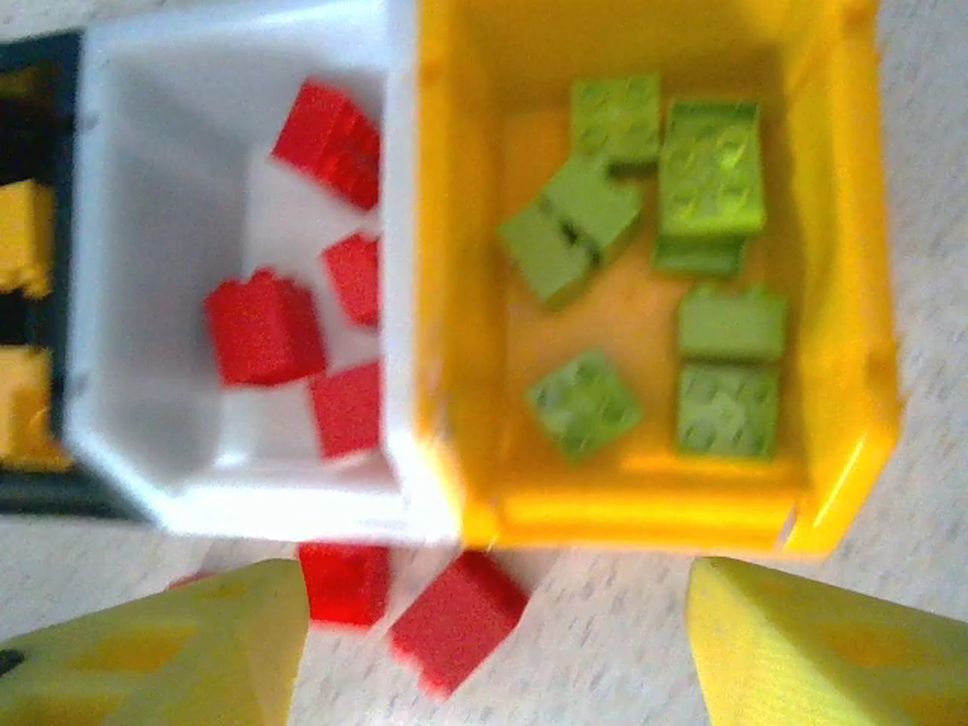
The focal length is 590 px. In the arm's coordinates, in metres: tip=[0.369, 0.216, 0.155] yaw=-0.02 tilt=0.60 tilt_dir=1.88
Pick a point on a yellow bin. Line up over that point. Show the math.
Yellow bin: pixel (651, 513)
Going straight down, the gripper lands at: (561, 508)
Error right in the image ≈ 0.028 m
Error up in the image ≈ -0.002 m
Image right, in the arm's axes = (cos(yaw), sin(yaw)) = (cos(-0.02), sin(-0.02)) = (1.000, -0.020)
Image up, in the arm's axes = (-sin(yaw), cos(yaw)) = (0.020, 1.000)
Move = error right * image right + error up * image up = 0.028 * (1.000, -0.020) + (-0.002) * (0.020, 1.000) = (0.028, -0.003) m
Goal = tip + move = (0.369, 0.216) + (0.028, -0.003) = (0.397, 0.213) m
Distance to move = sqrt(0.028^2 + (-0.003)^2) = 0.028 m
Lined up already (within 0.02 m)? 0.028 >= 0.02, so no
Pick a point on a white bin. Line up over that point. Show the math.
White bin: pixel (242, 480)
Going straight down, the gripper lands at: (561, 508)
Error right in the image ≈ -0.117 m
Error up in the image ≈ 0.008 m
Image right, in the arm's axes = (cos(yaw), sin(yaw)) = (cos(-0.02), sin(-0.02)) = (1.000, -0.020)
Image up, in the arm's axes = (-sin(yaw), cos(yaw)) = (0.020, 1.000)
Move = error right * image right + error up * image up = -0.117 * (1.000, -0.020) + 0.008 * (0.020, 1.000) = (-0.117, 0.010) m
Goal = tip + move = (0.369, 0.216) + (-0.117, 0.010) = (0.252, 0.226) m
Distance to move = sqrt((-0.117)^2 + 0.010^2) = 0.117 m
Lined up already (within 0.02 m)? 0.117 >= 0.02, so no
